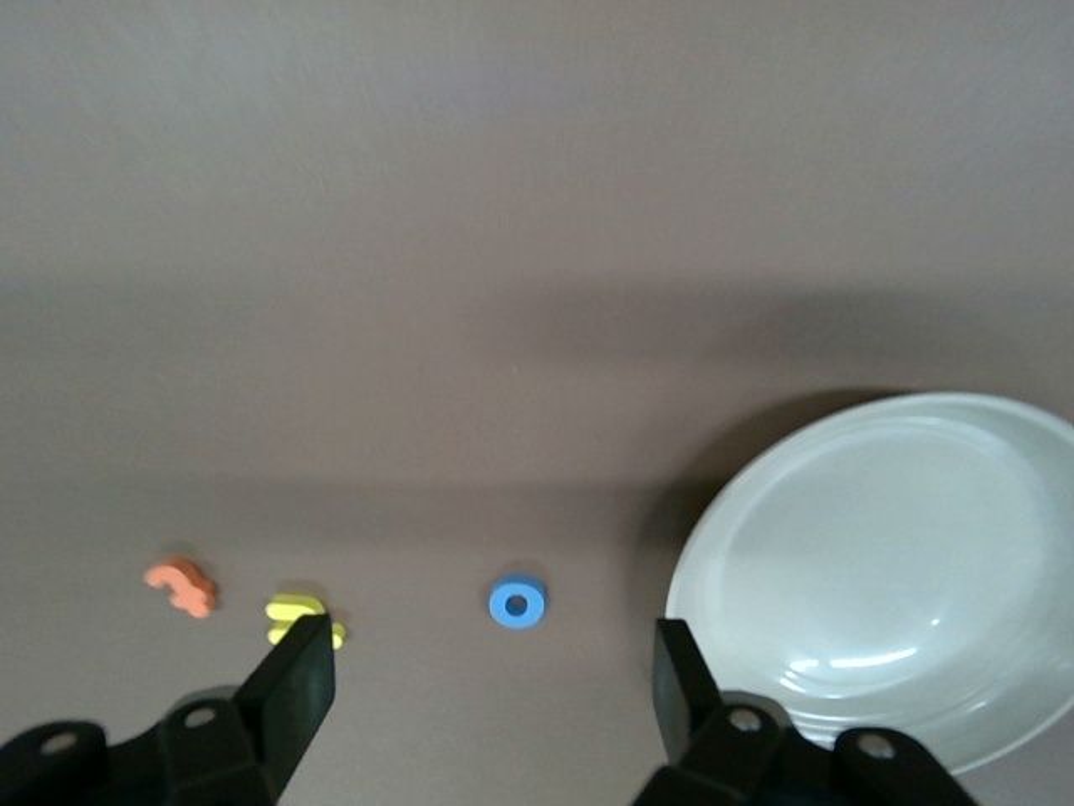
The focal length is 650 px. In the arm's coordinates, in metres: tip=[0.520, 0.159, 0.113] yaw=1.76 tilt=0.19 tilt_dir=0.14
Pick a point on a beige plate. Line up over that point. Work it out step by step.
Beige plate: pixel (891, 570)
Going straight down, the gripper lands at: (515, 460)
Gap right in the image ≈ 0.170 m
Gap up in the image ≈ -0.054 m
Image right, in the arm's axes = (cos(yaw), sin(yaw)) = (cos(1.76), sin(1.76)) = (-0.188, 0.982)
Image up, in the arm's axes = (-sin(yaw), cos(yaw)) = (-0.982, -0.188)
Move = gap right × image right + gap up × image up = 0.170 × (-0.188, 0.982) + (-0.054) × (-0.982, -0.188) = (0.021, 0.177) m
Goal = tip + move = (0.520, 0.159) + (0.021, 0.177) = (0.541, 0.336) m
Length of the move = √(0.021² + 0.177²) = 0.178 m
Lined up already (within 0.02 m)? 0.178 ≥ 0.02, so no
